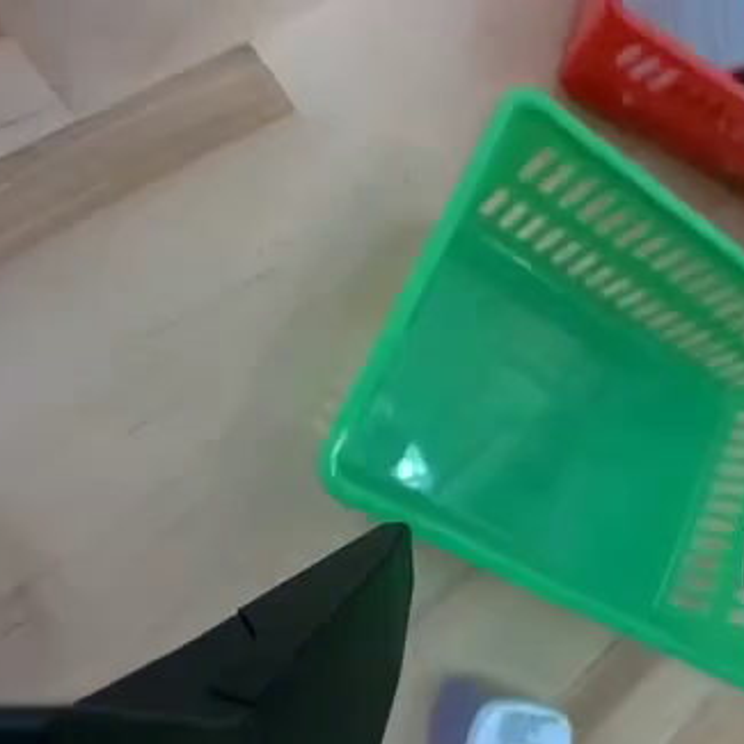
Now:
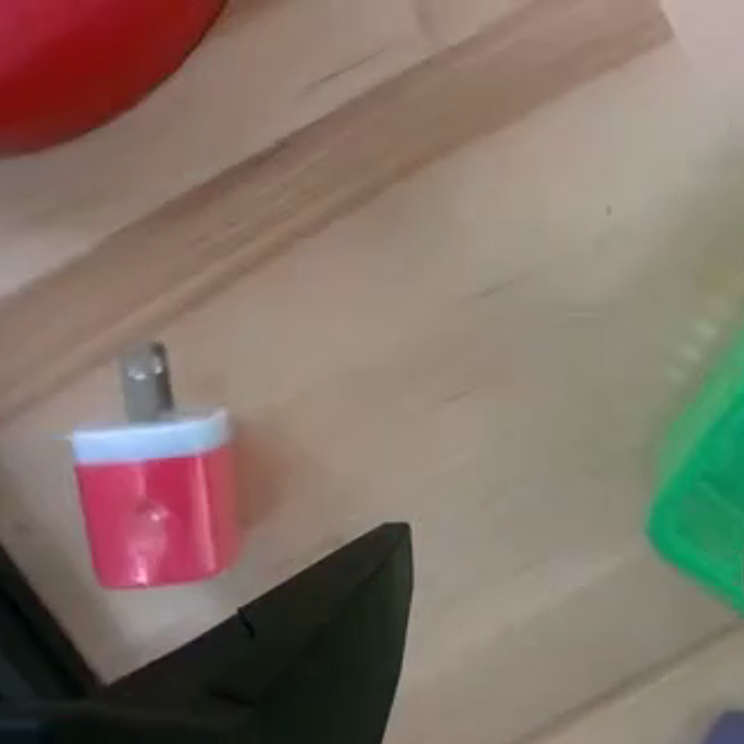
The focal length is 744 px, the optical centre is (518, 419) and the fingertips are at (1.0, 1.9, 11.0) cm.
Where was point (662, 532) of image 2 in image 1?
[334, 480]
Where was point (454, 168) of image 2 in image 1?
[105, 222]
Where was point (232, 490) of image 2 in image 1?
out of view
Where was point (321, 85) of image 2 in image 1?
out of view
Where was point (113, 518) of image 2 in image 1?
out of view
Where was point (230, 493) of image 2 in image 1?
out of view
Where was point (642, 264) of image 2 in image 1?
[297, 296]
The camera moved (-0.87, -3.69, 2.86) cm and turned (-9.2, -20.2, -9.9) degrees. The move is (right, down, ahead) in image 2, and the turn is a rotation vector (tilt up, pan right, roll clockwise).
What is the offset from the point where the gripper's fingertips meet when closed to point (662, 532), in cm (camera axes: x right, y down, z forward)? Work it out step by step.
In image 1: (334, 480)
Lens distortion: small
Corrected for the turn = (334, 480) rotated by (9.2, 20.2, 9.9) degrees = (602, 350)
Disparity in y = 350 - 532 = -182 px
Pixels from centre = 350 - 419 = -69 px
Depth = (focal length × move down - pixels from centre × move ahead) / disparity = (744 × (-3.69) - (-69) × 2.86) / (-182) = (-2745.36 - (-197.34)) / (-182) = -2548.02 / (-182) = 14.0 cm
Right of the camera = (x - centre x) × depth / focal length = (662 - 518) × 14.0 / 744 = 2.7 cm
Down from the camera = (y - centre y) × depth / focal length = (532 - 419) × 14.0 / 744 = 2.1 cm
Offset = (right, down, depth) - fingertips = (2.7, 2.1, 14.0) - (1.0, 1.9, 11.0) = (1.7, 0.2, 3.0) cm
Is that point where the fingertips would close? no
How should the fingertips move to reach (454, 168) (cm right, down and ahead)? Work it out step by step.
In image 1: (105, 222)
Lens distortion: small
Corrected for the turn = (105, 222) rotated by (9.2, 20.2, 9.9) degrees = (434, 74)
Disparity in y = 74 - 168 = -94 px
Pixels from centre = 74 - 419 = -345 px
Depth = (focal length × move down - pixels from centre × move ahead) / disparity = (744 × (-3.69) - (-345) × 2.86) / (-94) = (-2745.36 - (-986.7)) / (-94) = -1758.66 / (-94) = 18.7 cm
Right of the camera = (x - centre x) × depth / focal length = (454 - 518) × 18.7 / 744 = -1.6 cm
Down from the camera = (y - centre y) × depth / focal length = (168 - 419) × 18.7 / 744 = -6.3 cm
Offset = (right, down, depth) - fingertips = (-1.6, -6.3, 18.7) - (1.0, 1.9, 11.0) = (-2.6, -8.2, 7.7) cm
Is that point where the fingertips would close? no
